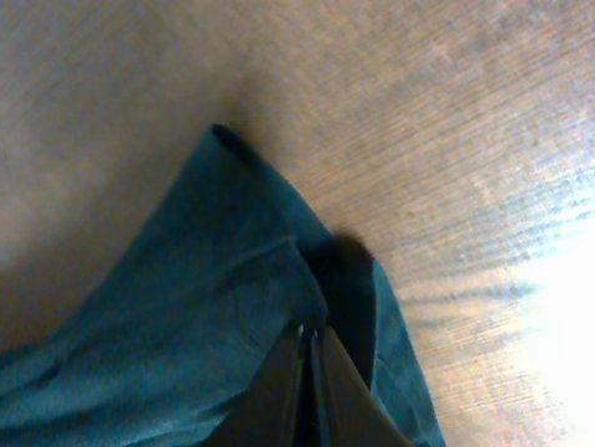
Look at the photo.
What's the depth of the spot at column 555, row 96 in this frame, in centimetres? 13.2cm.
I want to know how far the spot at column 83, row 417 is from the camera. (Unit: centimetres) 23.4cm.
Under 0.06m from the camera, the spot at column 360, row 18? No.
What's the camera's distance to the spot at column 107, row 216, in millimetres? 198mm.
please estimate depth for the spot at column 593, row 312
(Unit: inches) 5.7in.
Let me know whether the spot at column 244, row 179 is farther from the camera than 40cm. No.
